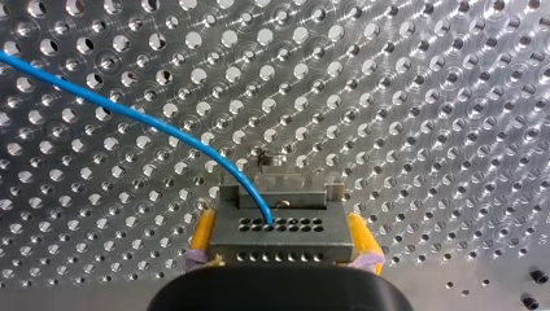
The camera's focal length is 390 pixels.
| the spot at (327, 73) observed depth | 228mm |
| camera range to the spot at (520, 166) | 265mm |
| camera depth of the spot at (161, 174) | 254mm |
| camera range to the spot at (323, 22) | 215mm |
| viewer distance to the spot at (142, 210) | 267mm |
